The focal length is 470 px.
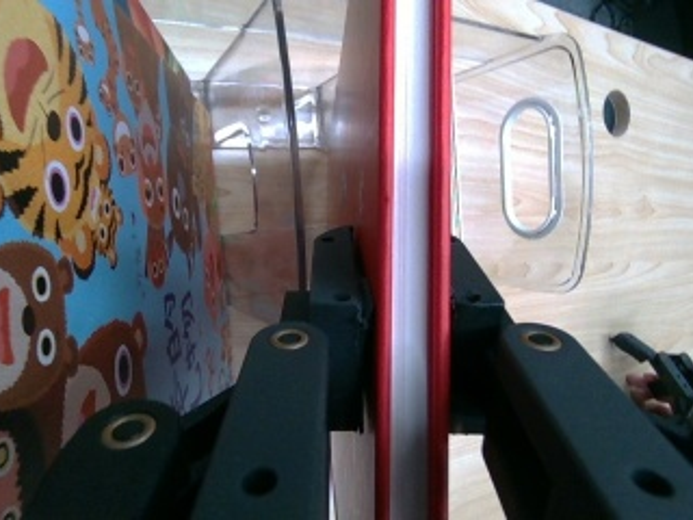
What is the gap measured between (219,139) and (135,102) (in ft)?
0.562

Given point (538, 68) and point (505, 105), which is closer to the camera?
point (538, 68)

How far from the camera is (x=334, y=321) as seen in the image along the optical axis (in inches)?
3.13

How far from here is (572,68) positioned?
247 mm

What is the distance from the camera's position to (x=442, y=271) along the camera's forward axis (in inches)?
3.00

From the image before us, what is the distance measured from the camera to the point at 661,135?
55.9 cm

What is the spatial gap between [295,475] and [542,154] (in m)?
0.466

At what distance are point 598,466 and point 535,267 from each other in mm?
245

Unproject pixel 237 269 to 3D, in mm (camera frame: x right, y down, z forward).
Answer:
(-70, 6, 300)

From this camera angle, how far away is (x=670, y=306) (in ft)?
1.932

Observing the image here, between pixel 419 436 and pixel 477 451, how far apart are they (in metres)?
0.400

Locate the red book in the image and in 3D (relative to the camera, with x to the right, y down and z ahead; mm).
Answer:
[410,163], at (10, -16, 77)

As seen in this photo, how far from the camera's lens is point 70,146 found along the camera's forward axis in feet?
0.288

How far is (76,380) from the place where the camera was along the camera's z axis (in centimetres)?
8.4

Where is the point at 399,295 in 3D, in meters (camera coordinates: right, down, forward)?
(0.009, 0.006, 0.076)

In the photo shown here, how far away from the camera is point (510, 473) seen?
2.87 inches

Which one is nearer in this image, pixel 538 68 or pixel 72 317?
pixel 72 317

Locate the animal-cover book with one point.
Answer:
(18,269)

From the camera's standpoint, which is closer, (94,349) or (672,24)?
(94,349)
